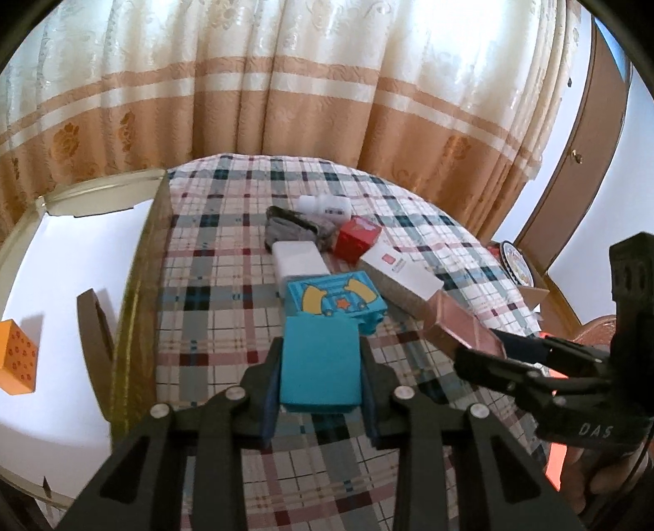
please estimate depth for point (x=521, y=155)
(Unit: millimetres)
Roughly 538 mm
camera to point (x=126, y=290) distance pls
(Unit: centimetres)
Roughly 10.2 cm
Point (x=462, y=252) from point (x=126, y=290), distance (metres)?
Roughly 0.350 m
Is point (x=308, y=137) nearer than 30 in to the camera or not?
Yes
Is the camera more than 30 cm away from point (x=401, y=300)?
No
